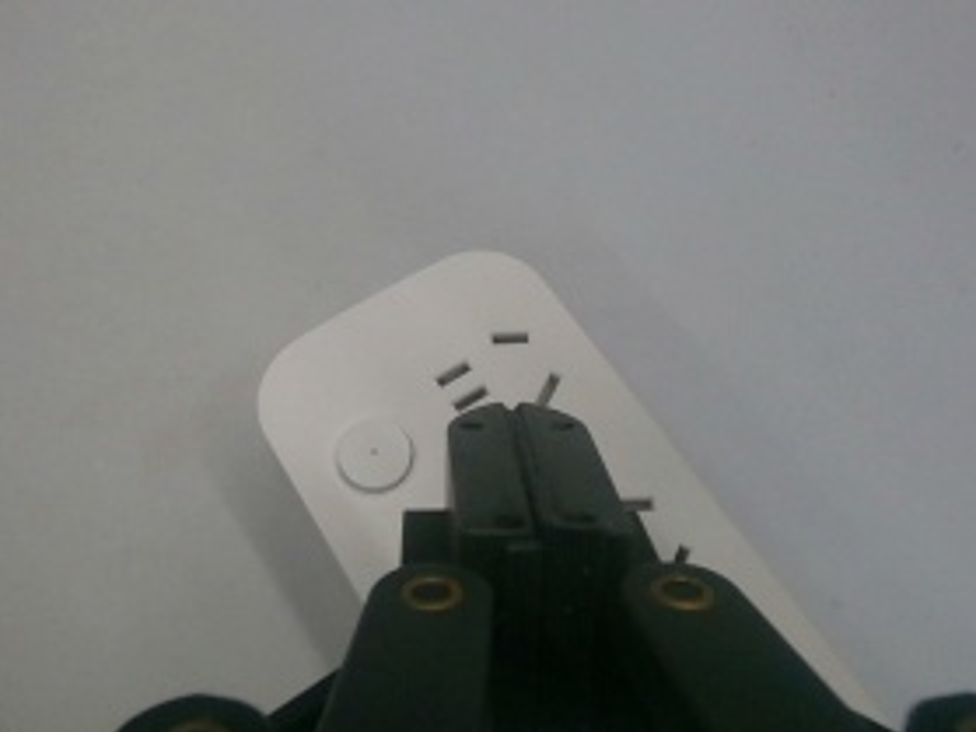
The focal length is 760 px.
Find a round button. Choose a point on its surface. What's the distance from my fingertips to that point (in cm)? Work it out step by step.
Where the fingertips would meet: at (488, 478), depth ≈ 11.2 cm
Round button: at (376, 450), depth ≈ 14.8 cm
Forward = object depth − fingertip depth = 14.8 − 11.2 = 3.6 cm
Right of the fingertips ≈ -1.9 cm
Down from the fingertips ≈ -0.3 cm
Distance = √(forward² + right² + down²) = √(3.6² + (-1.9)² + (-0.3)²) = 4.1 cm
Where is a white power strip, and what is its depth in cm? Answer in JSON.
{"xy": [463, 341], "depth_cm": 15.6}
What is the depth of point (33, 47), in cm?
22.2
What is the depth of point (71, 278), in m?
0.20
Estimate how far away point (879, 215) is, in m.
0.20
